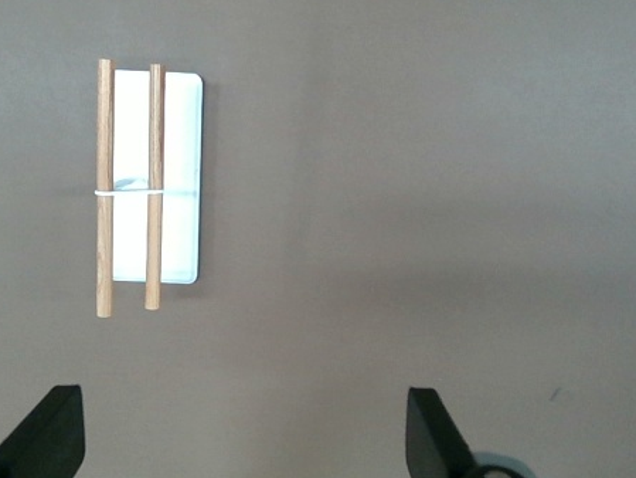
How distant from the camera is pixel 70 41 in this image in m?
0.588

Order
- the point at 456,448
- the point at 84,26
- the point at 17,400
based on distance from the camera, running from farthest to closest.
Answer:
the point at 17,400 > the point at 84,26 > the point at 456,448

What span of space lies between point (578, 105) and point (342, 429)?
1.571ft

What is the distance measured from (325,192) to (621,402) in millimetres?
459

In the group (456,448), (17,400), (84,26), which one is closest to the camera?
(456,448)

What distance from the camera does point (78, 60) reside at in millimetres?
592

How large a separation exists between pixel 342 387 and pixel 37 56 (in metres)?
0.530

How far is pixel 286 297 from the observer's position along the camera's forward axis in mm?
662

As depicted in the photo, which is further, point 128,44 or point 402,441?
point 402,441

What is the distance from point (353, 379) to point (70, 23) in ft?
1.748

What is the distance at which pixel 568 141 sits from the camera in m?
0.654

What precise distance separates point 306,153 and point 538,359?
0.383 meters

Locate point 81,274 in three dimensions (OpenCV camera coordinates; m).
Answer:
(-0.282, 0.042, 0.637)

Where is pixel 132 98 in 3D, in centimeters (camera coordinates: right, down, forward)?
(-21.0, -15.9, 60.0)

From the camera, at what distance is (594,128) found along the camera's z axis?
0.654 meters

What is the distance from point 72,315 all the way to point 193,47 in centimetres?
34.8

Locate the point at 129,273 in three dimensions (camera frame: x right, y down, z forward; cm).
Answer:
(-21.9, 3.9, 62.6)

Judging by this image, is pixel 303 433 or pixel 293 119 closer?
pixel 293 119

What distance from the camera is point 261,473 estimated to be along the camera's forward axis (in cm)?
70.2

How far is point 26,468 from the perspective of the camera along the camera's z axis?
11.7cm

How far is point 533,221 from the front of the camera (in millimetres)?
669

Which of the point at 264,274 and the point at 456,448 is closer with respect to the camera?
the point at 456,448

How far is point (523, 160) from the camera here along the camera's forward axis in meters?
0.654
